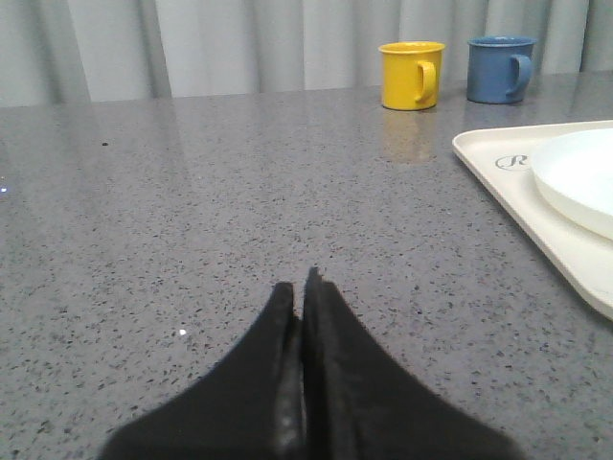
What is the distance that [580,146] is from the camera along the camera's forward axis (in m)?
0.372

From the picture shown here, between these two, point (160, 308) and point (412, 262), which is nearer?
point (160, 308)

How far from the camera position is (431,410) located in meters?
0.062

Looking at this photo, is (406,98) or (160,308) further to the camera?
(406,98)

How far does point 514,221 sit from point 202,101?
482 mm

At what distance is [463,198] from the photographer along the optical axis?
0.336 meters

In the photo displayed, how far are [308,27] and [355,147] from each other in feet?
0.920

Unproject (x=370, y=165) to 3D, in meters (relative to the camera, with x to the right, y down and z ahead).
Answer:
(0.054, -0.038, 0.405)

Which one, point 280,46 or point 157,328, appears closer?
point 157,328

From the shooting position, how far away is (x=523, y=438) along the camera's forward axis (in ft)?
0.539

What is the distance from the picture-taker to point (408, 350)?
20.5 centimetres

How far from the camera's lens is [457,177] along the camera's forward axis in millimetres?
370

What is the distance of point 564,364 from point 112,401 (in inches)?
7.21

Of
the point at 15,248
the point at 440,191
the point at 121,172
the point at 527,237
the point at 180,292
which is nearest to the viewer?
the point at 180,292

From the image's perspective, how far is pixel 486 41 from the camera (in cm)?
58.2

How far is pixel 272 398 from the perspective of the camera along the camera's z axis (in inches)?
2.55

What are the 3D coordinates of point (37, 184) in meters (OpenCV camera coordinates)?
(-0.233, -0.021, 0.410)

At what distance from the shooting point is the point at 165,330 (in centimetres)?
22.6

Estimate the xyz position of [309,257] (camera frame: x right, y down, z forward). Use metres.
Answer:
(0.001, 0.029, 0.277)

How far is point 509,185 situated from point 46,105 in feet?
2.088

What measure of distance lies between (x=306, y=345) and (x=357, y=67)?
2.078 feet

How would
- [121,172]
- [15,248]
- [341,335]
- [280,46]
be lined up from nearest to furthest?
1. [341,335]
2. [15,248]
3. [121,172]
4. [280,46]

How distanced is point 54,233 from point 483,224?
28.7cm
